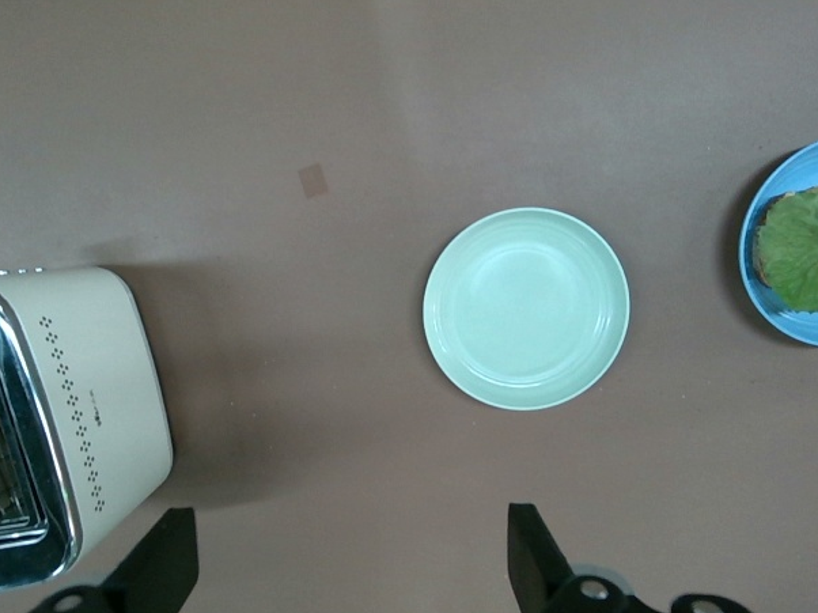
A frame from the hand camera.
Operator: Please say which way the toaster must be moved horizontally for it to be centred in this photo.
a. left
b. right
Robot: b
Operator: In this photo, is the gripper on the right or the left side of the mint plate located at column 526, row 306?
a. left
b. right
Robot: a
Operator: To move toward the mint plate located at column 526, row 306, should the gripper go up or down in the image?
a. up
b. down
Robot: a
